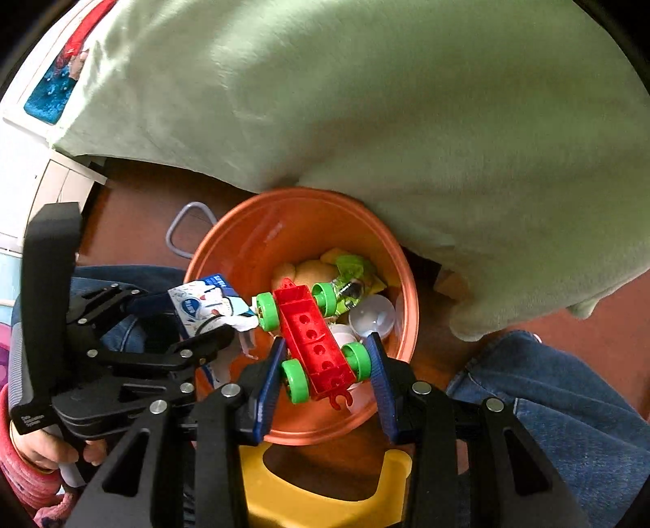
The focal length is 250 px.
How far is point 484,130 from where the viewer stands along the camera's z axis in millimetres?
58

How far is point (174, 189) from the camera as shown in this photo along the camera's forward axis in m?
0.741

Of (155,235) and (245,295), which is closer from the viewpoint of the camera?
(245,295)

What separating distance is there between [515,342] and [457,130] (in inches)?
12.61

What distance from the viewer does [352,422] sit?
17.9 centimetres

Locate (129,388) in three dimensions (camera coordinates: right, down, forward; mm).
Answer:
(-93, 50, 82)

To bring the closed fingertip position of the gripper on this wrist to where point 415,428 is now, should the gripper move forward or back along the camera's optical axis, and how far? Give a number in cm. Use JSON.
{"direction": "back", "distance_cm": 6.7}

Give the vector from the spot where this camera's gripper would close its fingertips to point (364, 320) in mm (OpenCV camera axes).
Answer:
(48, 15, 202)

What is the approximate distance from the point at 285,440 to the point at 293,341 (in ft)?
0.456

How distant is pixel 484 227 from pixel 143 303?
242 mm

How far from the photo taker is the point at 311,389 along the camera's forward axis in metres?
0.100

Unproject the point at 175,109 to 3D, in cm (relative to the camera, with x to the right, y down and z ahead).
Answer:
(-12.2, -13.9, 13.7)

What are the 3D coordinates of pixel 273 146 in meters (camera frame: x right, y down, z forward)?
(-0.033, -0.083, 0.134)

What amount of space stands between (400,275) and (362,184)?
0.073 m

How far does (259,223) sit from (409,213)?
167 millimetres

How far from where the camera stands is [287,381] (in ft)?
0.317

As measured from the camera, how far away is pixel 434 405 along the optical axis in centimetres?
6.6

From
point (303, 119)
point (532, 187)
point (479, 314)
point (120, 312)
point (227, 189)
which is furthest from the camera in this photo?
point (227, 189)

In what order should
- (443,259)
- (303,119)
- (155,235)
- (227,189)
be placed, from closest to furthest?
(303,119) → (443,259) → (227,189) → (155,235)

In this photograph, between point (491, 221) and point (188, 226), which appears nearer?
point (491, 221)

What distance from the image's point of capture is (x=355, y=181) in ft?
0.497

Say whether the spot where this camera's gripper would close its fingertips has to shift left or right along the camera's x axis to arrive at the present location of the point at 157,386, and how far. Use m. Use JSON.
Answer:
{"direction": "left", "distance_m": 0.080}

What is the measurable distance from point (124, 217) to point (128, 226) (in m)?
0.089

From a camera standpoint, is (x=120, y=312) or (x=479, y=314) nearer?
(x=120, y=312)

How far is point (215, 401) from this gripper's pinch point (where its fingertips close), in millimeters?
72

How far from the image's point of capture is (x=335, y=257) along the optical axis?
0.344 meters

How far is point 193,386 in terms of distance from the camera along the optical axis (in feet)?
0.309
